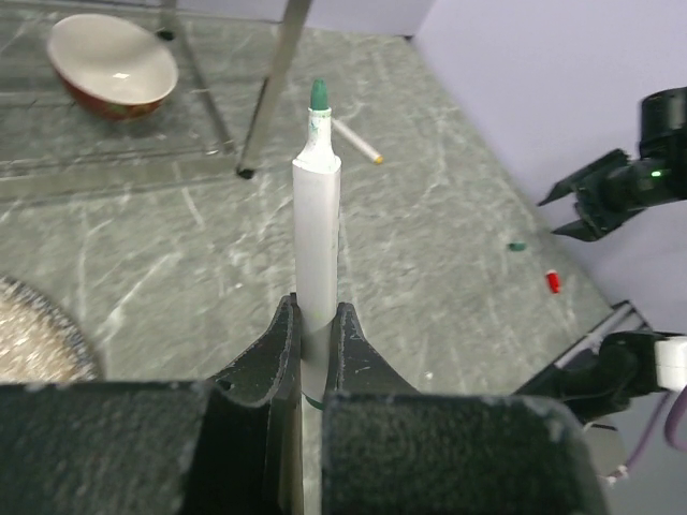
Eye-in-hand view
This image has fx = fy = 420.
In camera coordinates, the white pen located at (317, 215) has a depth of 10.9 cm.
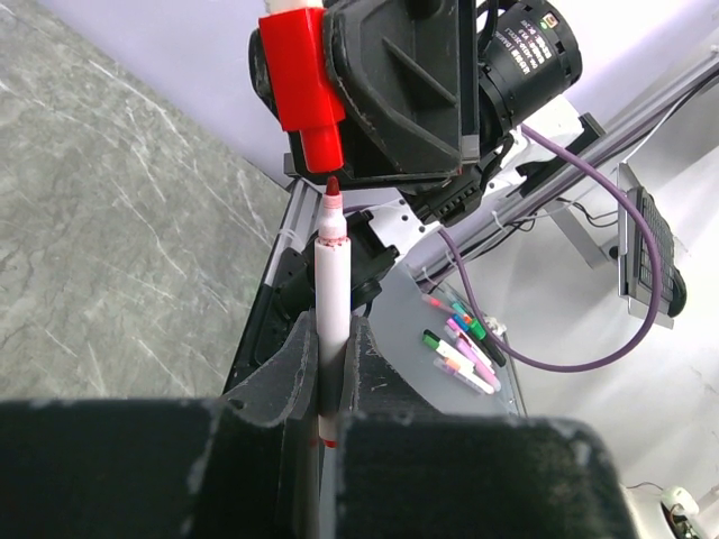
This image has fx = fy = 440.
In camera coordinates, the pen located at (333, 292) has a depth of 11.1 cm.
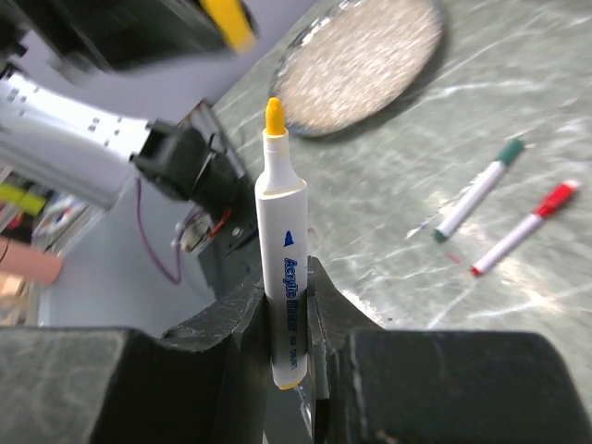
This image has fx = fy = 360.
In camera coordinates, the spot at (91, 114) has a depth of 44.1 cm.
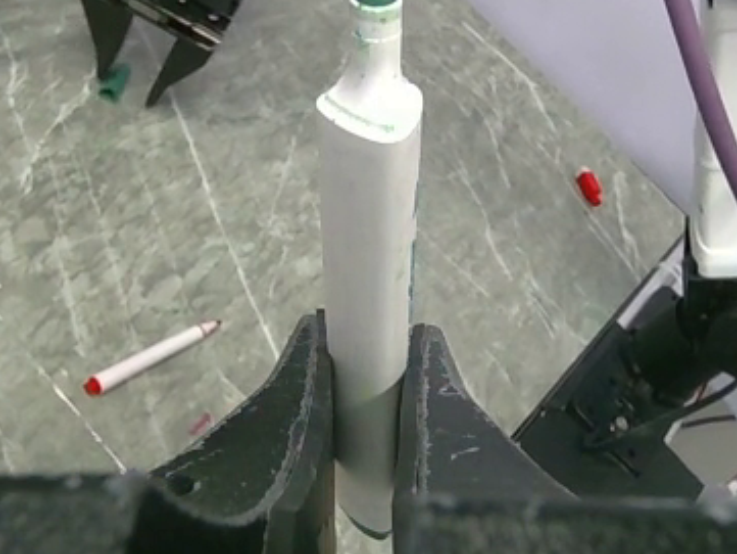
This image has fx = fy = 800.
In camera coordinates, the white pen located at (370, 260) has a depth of 10.5 cm.
